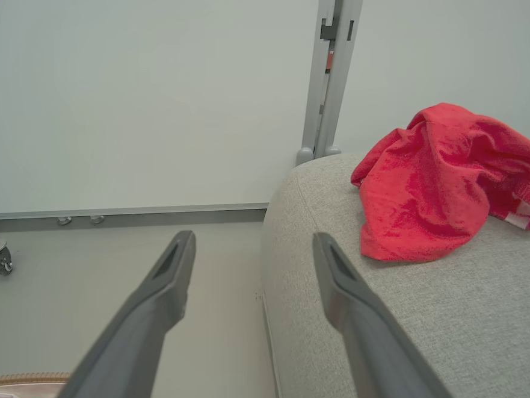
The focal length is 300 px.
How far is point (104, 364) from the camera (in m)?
0.061
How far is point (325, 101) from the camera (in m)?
0.655
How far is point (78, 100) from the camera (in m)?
0.607
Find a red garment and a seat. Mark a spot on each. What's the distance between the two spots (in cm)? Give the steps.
Red garment: at (447, 181), depth ≈ 23.6 cm
Seat: at (460, 336), depth ≈ 20.2 cm
Offset in the image plane ≈ 11.3 cm
Depth offset = 23.6 - 20.2 = 3.4 cm
Straight-line distance = √(offset in the image plane² + depth offset²) = √(11.3² + 3.4²) = 11.8 cm
